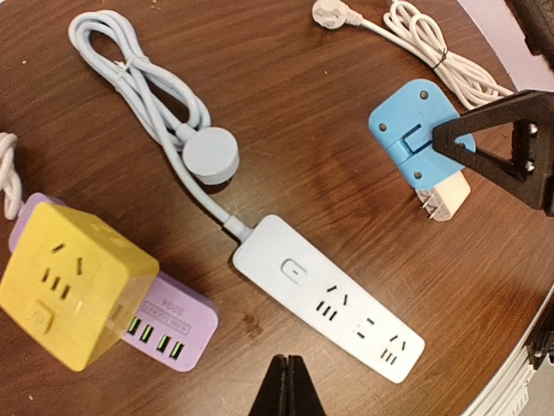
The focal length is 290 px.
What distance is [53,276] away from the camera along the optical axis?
0.10 meters

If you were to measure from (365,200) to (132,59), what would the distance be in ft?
0.73

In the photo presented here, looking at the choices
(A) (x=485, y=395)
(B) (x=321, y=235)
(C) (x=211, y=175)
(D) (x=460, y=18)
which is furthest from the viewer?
(D) (x=460, y=18)

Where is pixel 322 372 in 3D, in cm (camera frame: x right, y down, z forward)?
(3.1, 12.7, 21.4)

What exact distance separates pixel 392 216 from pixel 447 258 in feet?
0.27

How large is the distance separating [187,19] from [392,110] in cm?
20.6

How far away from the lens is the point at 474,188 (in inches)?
11.05

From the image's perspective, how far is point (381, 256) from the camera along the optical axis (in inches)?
9.42

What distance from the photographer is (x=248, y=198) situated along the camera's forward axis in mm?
217

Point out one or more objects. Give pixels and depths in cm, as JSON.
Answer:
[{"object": "blue plug", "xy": [415, 133], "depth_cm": 17.0}, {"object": "strip", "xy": [329, 295], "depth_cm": 19.5}]

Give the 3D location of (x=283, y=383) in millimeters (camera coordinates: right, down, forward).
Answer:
(0, 47, 73)

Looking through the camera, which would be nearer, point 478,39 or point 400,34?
point 400,34

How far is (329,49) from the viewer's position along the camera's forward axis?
0.833 feet

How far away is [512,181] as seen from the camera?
0.435ft

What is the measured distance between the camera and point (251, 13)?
9.40 inches

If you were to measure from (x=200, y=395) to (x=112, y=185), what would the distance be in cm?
17.3

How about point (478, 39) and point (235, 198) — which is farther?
point (478, 39)

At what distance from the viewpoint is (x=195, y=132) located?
0.19 m
